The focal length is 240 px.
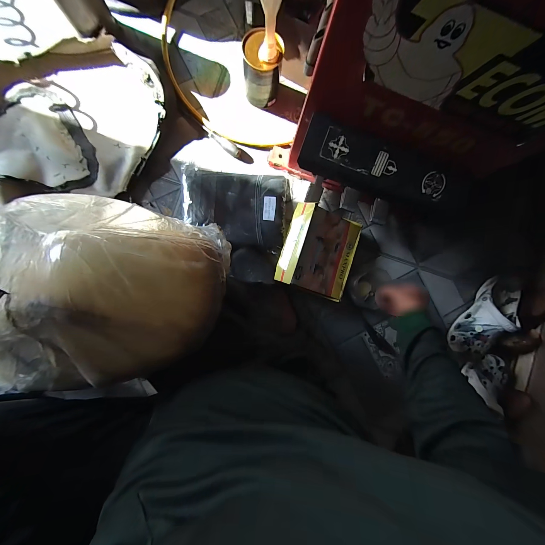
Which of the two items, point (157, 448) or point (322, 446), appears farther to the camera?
point (157, 448)

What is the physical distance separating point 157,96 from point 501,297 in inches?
44.43

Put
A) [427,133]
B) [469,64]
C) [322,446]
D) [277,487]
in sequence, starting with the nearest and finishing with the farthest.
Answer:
[277,487] < [322,446] < [469,64] < [427,133]

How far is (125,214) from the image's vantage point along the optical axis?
0.371 metres

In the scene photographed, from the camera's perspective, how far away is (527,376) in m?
0.698

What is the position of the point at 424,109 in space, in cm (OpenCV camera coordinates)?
(24.6, -26.4, 38.6)

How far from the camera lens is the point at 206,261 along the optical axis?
13.36 inches

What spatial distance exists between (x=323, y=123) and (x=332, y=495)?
1.737ft

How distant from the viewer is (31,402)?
38.8 cm

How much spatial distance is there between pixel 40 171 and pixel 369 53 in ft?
2.714

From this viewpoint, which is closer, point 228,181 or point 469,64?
point 469,64

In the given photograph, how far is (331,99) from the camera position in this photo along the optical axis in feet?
1.354

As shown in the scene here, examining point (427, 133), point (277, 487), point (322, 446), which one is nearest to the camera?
point (277, 487)

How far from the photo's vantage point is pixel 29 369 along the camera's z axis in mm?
356

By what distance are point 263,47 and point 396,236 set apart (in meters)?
0.611

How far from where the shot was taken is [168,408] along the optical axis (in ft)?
0.986

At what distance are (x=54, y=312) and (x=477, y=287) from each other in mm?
989

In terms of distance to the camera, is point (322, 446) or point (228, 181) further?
point (228, 181)

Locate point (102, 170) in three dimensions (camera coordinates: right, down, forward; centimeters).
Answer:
(-47.1, -28.3, 66.0)

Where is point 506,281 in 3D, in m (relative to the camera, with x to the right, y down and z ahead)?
(0.709, 0.029, 0.722)

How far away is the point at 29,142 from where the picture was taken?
647 millimetres

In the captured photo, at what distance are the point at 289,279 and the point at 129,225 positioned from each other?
379 mm

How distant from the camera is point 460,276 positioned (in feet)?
2.451
